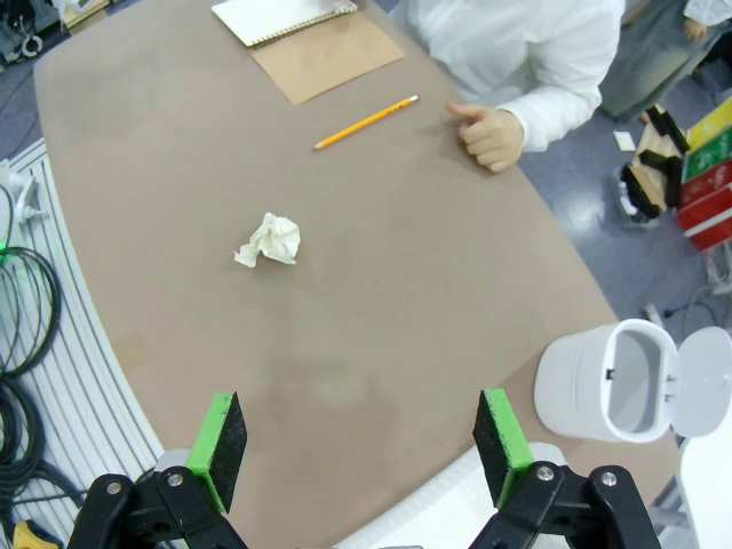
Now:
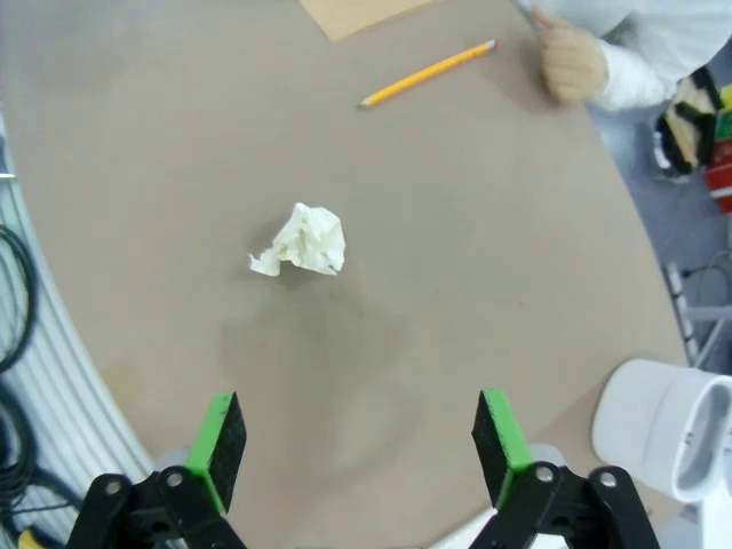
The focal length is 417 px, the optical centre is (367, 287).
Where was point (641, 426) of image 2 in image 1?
[569, 377]
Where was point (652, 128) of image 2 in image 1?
[617, 179]
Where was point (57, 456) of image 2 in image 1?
[62, 448]
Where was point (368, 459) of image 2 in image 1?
[325, 416]
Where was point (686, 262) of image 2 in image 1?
[667, 303]
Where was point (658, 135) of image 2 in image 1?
[623, 184]
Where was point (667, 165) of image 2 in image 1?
[634, 211]
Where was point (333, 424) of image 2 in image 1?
[295, 384]
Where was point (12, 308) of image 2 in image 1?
[36, 321]
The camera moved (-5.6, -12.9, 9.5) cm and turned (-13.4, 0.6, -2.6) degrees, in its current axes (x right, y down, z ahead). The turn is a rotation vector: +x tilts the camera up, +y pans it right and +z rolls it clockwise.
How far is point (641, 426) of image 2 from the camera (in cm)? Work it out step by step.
Same point in image 1: (569, 377)
Lens distortion: too large to triangulate
Depth by eye ≈ 33.6 cm
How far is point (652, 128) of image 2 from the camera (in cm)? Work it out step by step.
Same point in image 1: (617, 179)
Lens distortion: too large to triangulate
Depth by eye ≈ 141.3 cm
